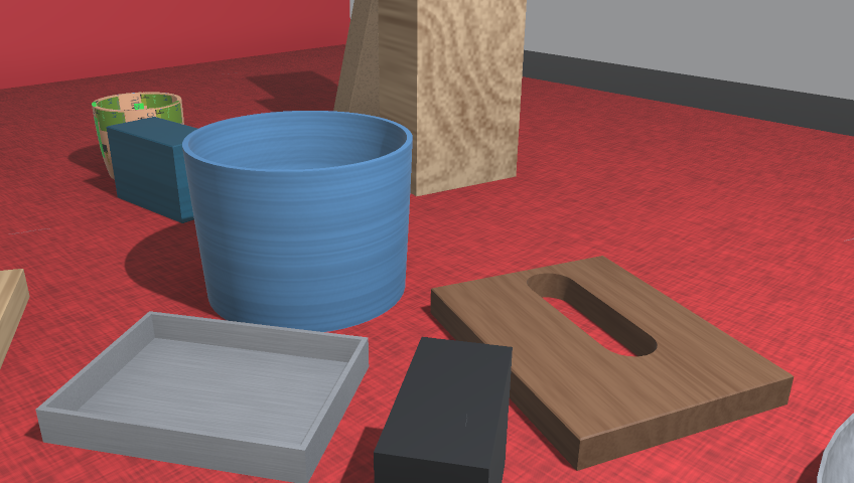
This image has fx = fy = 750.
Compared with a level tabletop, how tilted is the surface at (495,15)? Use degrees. 90
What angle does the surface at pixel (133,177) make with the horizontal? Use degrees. 90
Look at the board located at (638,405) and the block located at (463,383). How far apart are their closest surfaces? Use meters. 0.02
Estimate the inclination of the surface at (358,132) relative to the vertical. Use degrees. 2
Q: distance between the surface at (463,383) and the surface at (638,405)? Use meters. 0.07
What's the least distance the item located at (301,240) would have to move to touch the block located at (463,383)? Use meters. 0.08
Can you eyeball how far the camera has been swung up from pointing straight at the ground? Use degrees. 67
